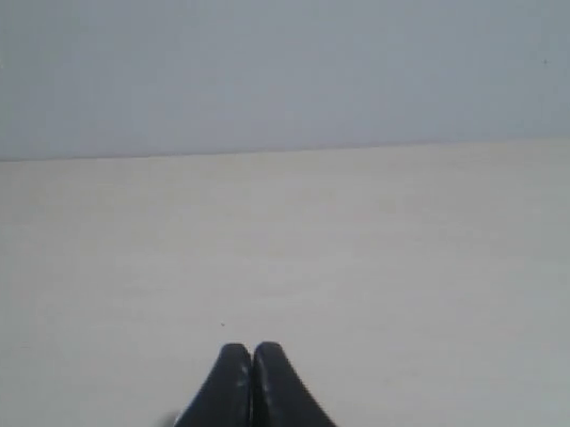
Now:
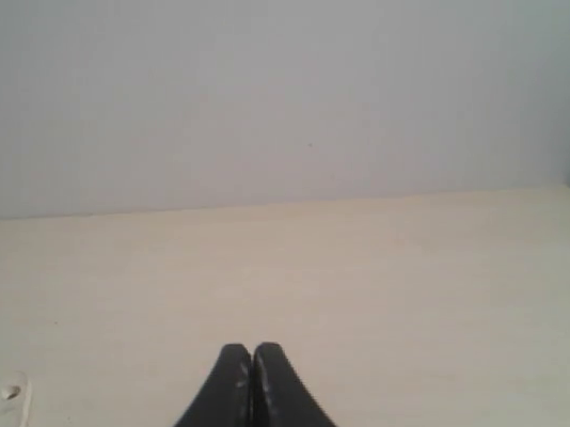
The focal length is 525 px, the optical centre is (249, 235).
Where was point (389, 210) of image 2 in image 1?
out of view
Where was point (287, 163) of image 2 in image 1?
[504, 103]
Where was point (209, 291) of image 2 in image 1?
[404, 305]
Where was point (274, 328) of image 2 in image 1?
[500, 380]
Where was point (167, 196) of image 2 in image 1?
[335, 143]
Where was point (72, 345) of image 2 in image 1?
hidden
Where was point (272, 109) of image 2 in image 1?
[497, 31]
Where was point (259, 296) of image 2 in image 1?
[473, 319]
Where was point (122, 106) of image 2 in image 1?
[287, 35]
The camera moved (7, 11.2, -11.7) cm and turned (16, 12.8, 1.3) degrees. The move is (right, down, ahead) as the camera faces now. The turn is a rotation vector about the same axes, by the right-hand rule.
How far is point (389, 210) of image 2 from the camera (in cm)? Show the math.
In image 1: out of view, so can't triangulate
Depth by eye ≈ 65.1 cm
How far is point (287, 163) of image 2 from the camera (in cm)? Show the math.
In image 1: (504, 103)
Lens distortion: small
With the camera's turn undone = (504, 103) rotated by (-16, -12.8, -1.3) degrees = (364, 253)
Parallax in y = 253 − 163 = 90 px
Pixels from centre = 253 − 235 = 18 px
Depth = (focal length × move down − pixels from centre × move ahead) ÷ parallax = (525 × 11.2 − 18 × (-11.7)) ÷ 90 = (5880 − (-210.6)) ÷ 90 = 6090.6 ÷ 90 = 67.7 cm
